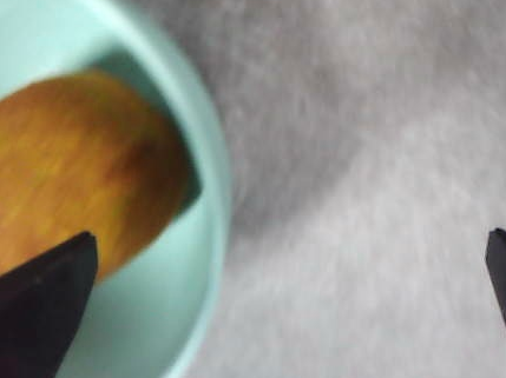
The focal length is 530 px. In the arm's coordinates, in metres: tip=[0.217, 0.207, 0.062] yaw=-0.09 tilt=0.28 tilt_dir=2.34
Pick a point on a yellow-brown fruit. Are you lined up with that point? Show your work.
Yellow-brown fruit: pixel (51, 180)
Going straight down, the gripper lands at: (323, 191)
Error right in the picture ≈ -0.056 m
Error up in the picture ≈ 0.014 m
Picture right, in the arm's axes = (cos(yaw), sin(yaw)) = (cos(-0.09), sin(-0.09)) = (0.996, -0.090)
Picture up, in the arm's axes = (-sin(yaw), cos(yaw)) = (0.090, 0.996)
Move = error right × picture right + error up × picture up = -0.056 × (0.996, -0.090) + 0.014 × (0.090, 0.996) = (-0.055, 0.019) m
Goal = tip + move = (0.217, 0.207) + (-0.055, 0.019) = (0.162, 0.226) m
Length of the move = √((-0.055)² + 0.019²) = 0.058 m
Lined up (within 0.02 m)? 0.058 ≥ 0.02, so no
